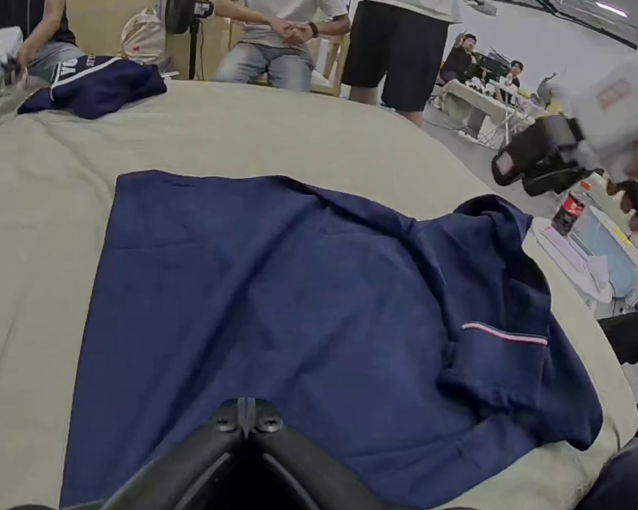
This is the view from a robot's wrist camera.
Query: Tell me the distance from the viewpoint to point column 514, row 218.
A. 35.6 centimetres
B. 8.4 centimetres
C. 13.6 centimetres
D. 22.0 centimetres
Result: A
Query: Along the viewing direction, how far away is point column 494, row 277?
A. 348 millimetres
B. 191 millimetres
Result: A
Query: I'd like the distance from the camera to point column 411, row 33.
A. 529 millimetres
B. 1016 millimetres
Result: B
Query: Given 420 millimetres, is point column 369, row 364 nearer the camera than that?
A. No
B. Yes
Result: B
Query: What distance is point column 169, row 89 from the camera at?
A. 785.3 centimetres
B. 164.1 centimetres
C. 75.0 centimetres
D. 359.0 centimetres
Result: C
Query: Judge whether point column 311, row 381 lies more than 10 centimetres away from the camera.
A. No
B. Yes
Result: B
